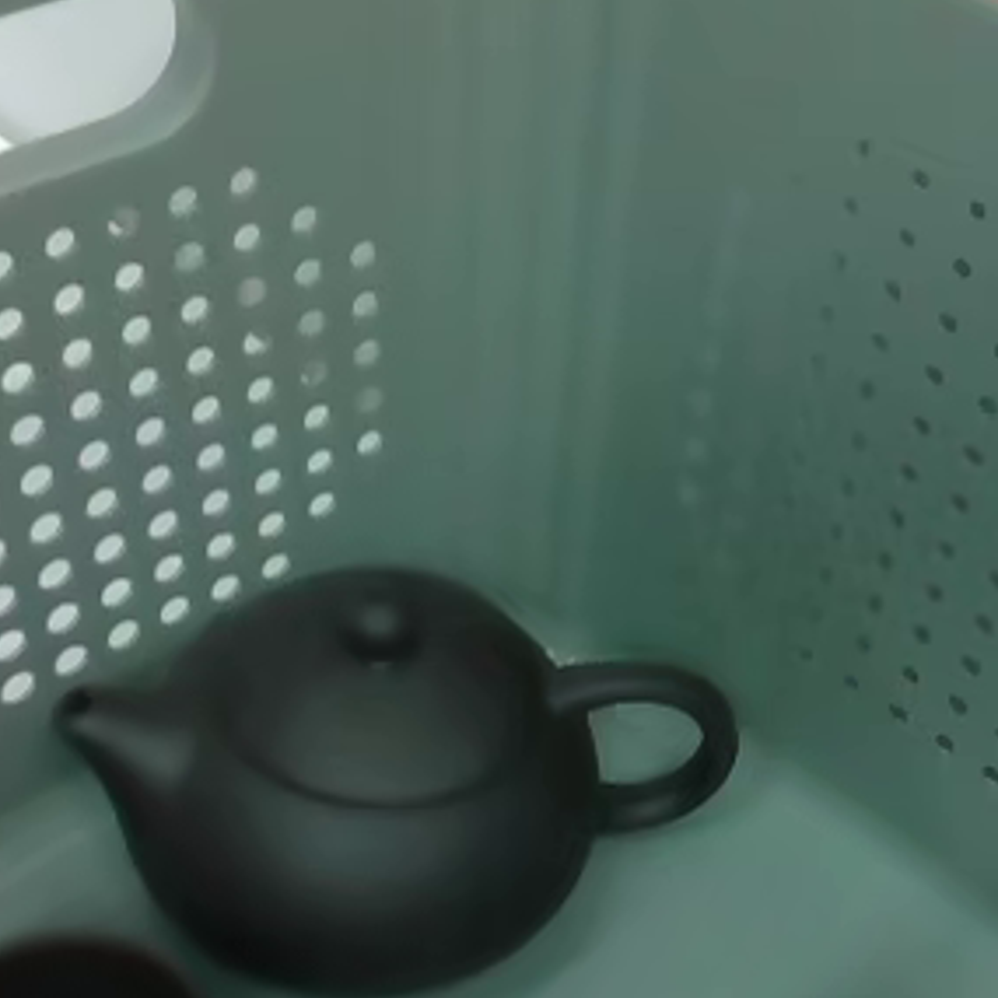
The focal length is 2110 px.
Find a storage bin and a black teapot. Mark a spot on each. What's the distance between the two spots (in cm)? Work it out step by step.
Storage bin: at (866, 243), depth ≈ 32.1 cm
Black teapot: at (362, 800), depth ≈ 32.9 cm
Gap in the image plane ≈ 11.5 cm
Depth gap = 32.9 − 32.1 = 0.8 cm
Distance = √(gap in the image plane² + depth gap²) = √(11.5² + 0.8²) = 11.5 cm
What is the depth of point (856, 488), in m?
0.351
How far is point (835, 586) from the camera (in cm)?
36.7
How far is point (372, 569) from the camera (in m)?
0.368
